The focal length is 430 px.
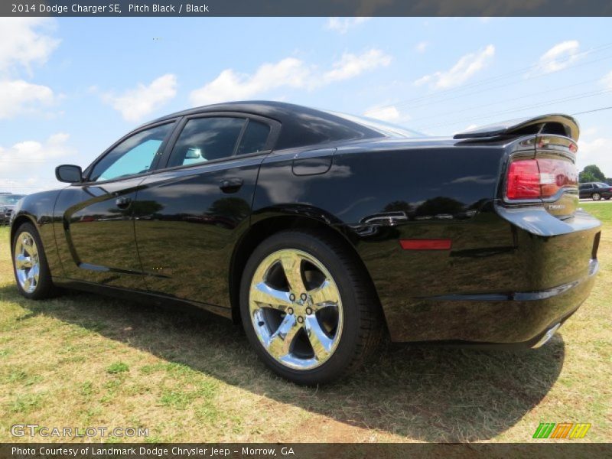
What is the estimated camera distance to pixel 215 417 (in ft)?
5.96

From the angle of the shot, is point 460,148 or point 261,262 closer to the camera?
point 460,148

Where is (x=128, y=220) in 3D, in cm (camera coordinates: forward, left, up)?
(280, 117, 6)

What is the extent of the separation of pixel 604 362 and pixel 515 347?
1028 mm

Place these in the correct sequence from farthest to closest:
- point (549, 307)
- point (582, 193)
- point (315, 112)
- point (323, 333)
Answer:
point (582, 193)
point (315, 112)
point (323, 333)
point (549, 307)

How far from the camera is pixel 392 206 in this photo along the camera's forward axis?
69.0 inches

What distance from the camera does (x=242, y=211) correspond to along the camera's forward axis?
2.20 meters

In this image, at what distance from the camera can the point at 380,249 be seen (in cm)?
177

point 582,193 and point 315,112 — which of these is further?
point 582,193

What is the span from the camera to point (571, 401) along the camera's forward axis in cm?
191

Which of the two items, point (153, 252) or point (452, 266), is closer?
point (452, 266)

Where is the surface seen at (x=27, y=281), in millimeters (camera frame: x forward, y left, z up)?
(3943, 2577, -479)

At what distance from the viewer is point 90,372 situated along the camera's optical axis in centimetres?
229

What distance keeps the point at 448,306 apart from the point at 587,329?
167 cm

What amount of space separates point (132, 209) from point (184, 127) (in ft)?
2.15

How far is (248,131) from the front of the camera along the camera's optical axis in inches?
98.9

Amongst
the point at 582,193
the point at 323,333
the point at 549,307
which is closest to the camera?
the point at 549,307

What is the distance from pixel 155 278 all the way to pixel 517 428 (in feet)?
6.88

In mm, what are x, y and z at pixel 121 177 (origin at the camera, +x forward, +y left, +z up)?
(3188, 1384, 393)

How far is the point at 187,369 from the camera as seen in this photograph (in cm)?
230

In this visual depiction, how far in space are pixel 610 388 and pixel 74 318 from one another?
347 centimetres

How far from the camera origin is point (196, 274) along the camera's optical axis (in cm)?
244

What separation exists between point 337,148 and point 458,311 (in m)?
0.91
